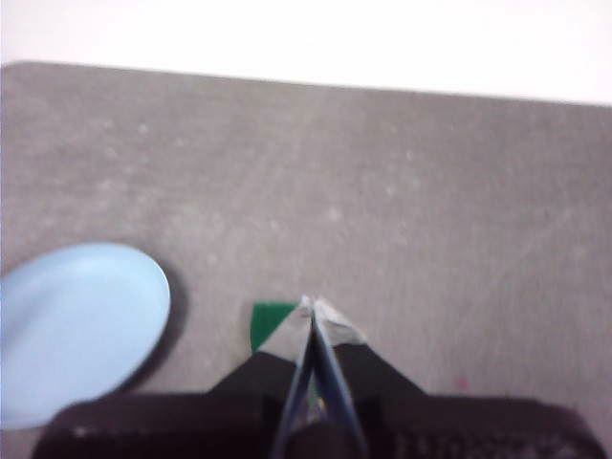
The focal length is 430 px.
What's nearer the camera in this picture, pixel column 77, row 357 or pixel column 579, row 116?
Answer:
pixel column 77, row 357
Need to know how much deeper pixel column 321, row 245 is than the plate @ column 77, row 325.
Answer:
7.1 centimetres
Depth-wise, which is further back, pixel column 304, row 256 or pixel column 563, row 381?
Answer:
pixel column 304, row 256
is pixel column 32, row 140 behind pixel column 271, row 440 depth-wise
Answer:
yes
